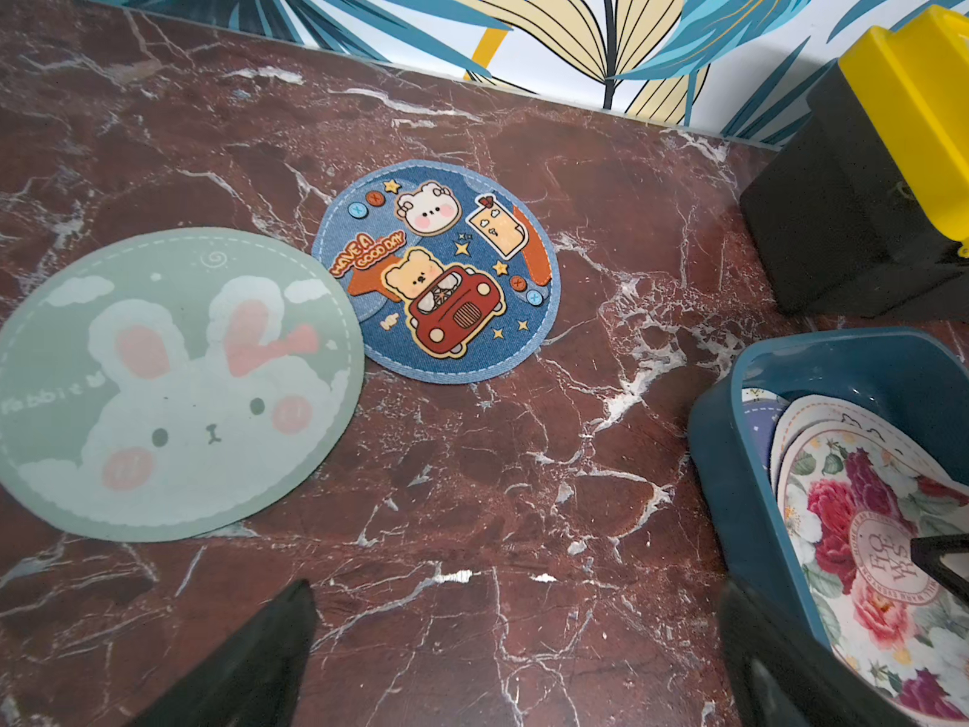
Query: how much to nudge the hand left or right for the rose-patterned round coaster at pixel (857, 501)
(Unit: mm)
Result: It comes to 250 mm to the right.
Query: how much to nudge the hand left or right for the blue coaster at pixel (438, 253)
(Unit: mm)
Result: It comes to 58 mm to the left.
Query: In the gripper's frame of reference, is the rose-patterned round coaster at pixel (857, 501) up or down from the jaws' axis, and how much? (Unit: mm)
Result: Go 131 mm down.
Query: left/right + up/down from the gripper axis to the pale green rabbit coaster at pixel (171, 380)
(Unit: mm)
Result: It's 192 mm to the left and 23 mm down.
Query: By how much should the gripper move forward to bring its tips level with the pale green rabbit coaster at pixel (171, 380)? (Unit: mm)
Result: 136 mm.
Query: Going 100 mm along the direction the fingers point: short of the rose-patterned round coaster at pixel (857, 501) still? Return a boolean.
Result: true
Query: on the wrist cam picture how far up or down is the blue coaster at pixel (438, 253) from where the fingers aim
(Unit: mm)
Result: Offset is 17 mm up.
